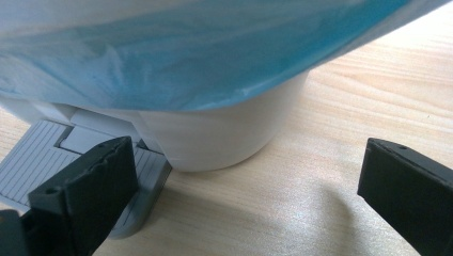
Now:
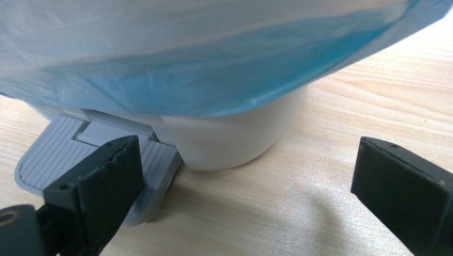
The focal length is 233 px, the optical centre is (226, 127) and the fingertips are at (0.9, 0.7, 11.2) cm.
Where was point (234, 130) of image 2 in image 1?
[225, 128]
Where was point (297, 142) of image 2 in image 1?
[294, 140]
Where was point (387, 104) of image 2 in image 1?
[388, 98]
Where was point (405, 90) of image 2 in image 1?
[406, 84]
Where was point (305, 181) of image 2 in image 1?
[302, 183]
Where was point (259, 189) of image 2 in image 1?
[253, 191]
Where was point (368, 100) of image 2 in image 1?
[368, 95]
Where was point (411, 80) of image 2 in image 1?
[413, 74]
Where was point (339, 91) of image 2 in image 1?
[337, 85]
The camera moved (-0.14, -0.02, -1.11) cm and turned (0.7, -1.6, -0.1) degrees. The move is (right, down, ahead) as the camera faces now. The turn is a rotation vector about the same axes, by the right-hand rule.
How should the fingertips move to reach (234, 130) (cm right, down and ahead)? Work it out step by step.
In image 1: (225, 128)
Lens distortion: small
Without the rotation = (225, 128) rotated by (-0.7, 1.6, 0.1) degrees = (232, 131)
Shift in x = 232 - 234 = -2 px, too small to triangulate
Depth by eye ≈ 8.9 cm
Right of the camera = (x - centre x) × depth / focal length = (234 - 226) × 8.9 / 233 = 0.3 cm
Down from the camera = (y - centre y) × depth / focal length = (130 - 127) × 8.9 / 233 = 0.1 cm
From the fingertips = (right, down, depth) - fingertips = (0.3, 0.1, 8.9) - (0.9, 0.7, 11.2) = (-0.6, -0.6, -2.3) cm
Between the fingers? maybe
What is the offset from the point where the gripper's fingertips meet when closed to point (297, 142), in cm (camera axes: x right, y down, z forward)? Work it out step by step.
In image 1: (294, 140)
Lens distortion: small
Without the rotation = (294, 140) rotated by (-0.7, 1.6, 0.1) degrees = (301, 143)
Shift in x = 301 - 297 = 4 px, too small to triangulate
Depth by eye ≈ 13.2 cm
Right of the camera = (x - centre x) × depth / focal length = (297 - 226) × 13.2 / 233 = 4.0 cm
Down from the camera = (y - centre y) × depth / focal length = (142 - 127) × 13.2 / 233 = 0.8 cm
From the fingertips = (right, down, depth) - fingertips = (4.0, 0.8, 13.2) - (0.9, 0.7, 11.2) = (3.1, 0.1, 2.0) cm
Between the fingers? no
